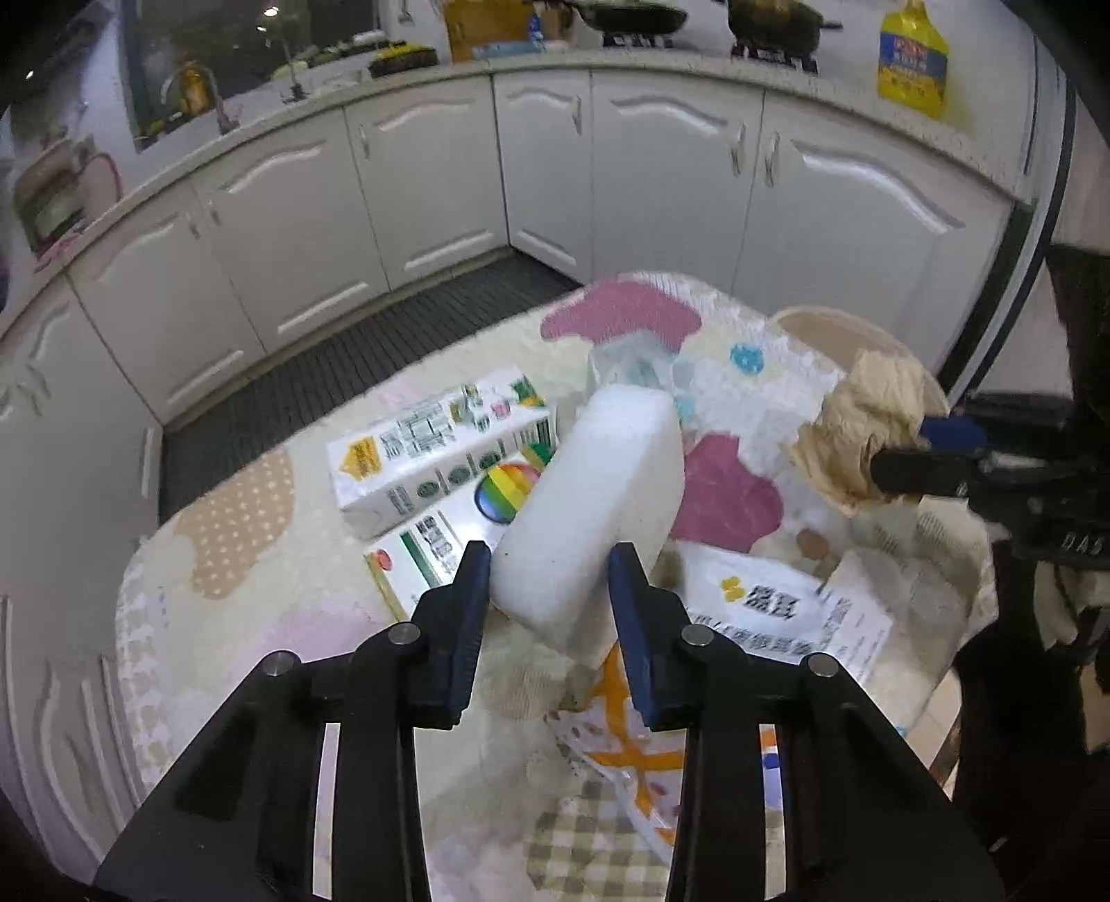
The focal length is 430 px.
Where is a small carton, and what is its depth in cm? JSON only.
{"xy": [395, 467], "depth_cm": 19.9}
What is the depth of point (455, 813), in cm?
13.1
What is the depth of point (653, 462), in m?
0.131
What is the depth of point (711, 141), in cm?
60.1
